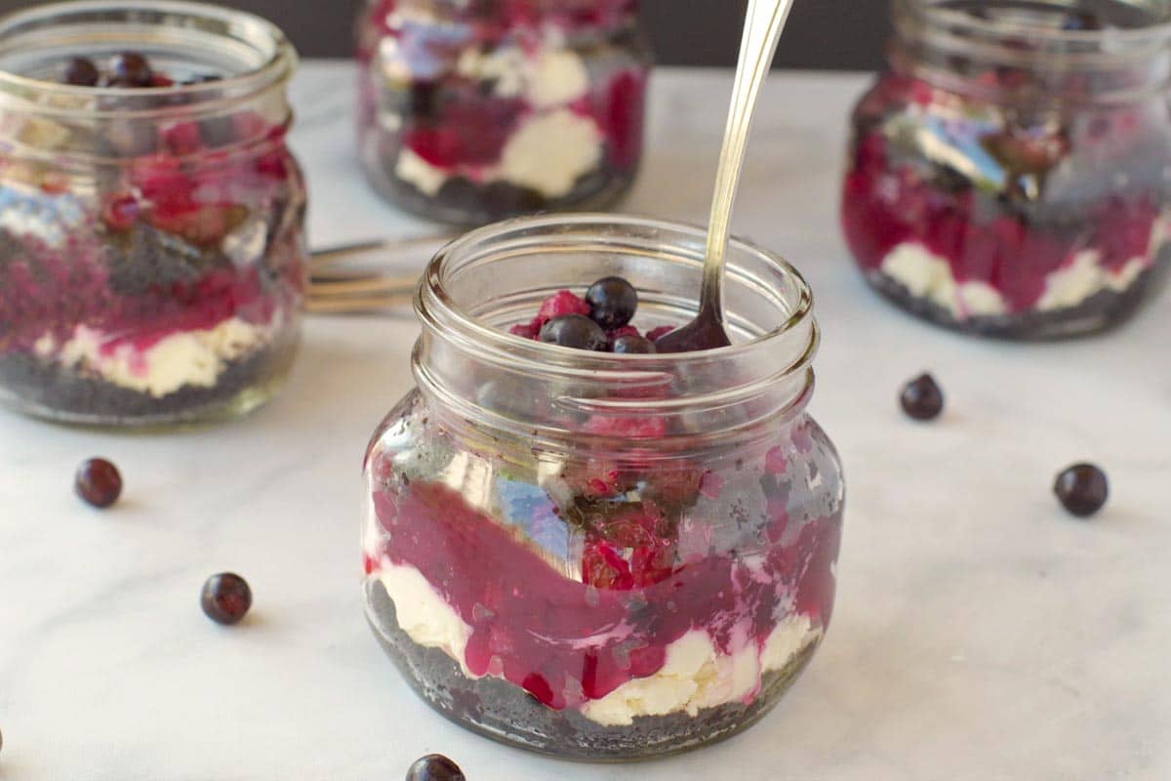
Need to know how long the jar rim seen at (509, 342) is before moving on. 3.0 in
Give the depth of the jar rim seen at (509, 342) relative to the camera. 17.7 in
